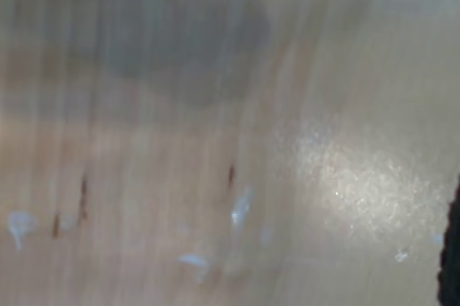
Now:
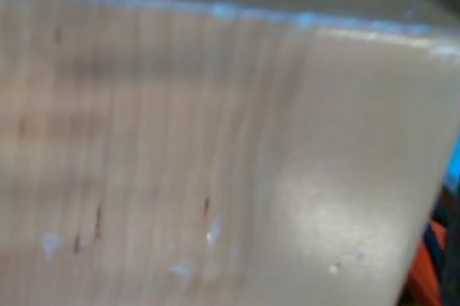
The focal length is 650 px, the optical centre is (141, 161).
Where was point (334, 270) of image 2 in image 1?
[400, 258]
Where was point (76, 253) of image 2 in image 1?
[55, 237]
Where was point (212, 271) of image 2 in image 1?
[235, 261]
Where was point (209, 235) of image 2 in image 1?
[234, 215]
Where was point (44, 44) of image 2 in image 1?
out of view
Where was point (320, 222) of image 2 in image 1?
[383, 197]
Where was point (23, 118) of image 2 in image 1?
out of view
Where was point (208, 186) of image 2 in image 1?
[233, 150]
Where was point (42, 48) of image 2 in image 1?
out of view
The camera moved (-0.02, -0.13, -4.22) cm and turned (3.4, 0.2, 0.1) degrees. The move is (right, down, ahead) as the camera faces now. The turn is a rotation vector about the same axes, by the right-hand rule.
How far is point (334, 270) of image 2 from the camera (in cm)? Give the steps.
Same point in image 1: (400, 258)
Lens distortion: small
Corrected for the turn = (400, 258) rotated by (-3.4, -0.2, -0.1) degrees = (400, 297)
Shift in x = 400 - 334 = 66 px
Pixels from centre = 400 - 141 = 259 px
Depth = (focal length * move right - pixels from centre * move ahead) / shift = (650 * (-0.02) - 259 * (-4.22)) / 66 = (-13 - (-1092.98)) / 66 = 1079.98 / 66 = 16.4 cm
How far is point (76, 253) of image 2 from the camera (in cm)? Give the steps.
Same point in image 1: (55, 237)
Lens distortion: small
Corrected for the turn = (55, 237) rotated by (-3.4, -0.2, -0.1) degrees = (52, 277)
Shift in x = 52 - 76 = -24 px
Pixels from centre = 52 - 141 = -89 px
Depth = (focal length * move right - pixels from centre * move ahead) / shift = (650 * (-0.02) - (-89) * (-4.22)) / (-24) = (-13 - 375.58) / (-24) = -388.58 / (-24) = 16.2 cm
